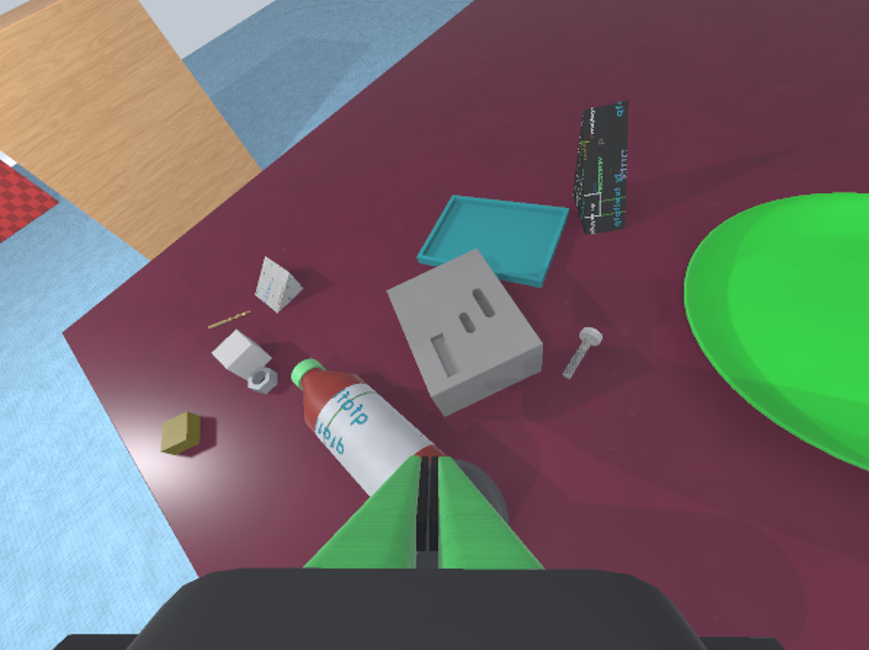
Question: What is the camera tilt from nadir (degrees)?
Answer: 35°

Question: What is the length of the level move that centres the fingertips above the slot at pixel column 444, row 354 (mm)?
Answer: 117 mm

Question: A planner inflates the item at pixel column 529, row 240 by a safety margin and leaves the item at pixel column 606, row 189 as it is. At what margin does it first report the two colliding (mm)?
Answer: 11 mm

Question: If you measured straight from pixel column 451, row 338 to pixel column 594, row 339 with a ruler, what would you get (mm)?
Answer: 132 mm

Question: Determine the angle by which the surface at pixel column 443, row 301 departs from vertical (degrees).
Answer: 90°

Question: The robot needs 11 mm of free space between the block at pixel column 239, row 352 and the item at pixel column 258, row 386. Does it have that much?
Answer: no

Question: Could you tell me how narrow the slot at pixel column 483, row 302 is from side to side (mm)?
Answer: 10 mm

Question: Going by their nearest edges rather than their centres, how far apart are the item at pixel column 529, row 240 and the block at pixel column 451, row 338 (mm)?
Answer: 7 mm

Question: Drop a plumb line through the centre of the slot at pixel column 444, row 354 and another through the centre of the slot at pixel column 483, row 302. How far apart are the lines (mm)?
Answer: 61 mm

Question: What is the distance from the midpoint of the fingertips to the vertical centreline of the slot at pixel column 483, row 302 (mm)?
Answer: 165 mm

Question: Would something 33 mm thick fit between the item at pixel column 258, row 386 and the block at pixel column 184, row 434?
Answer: yes

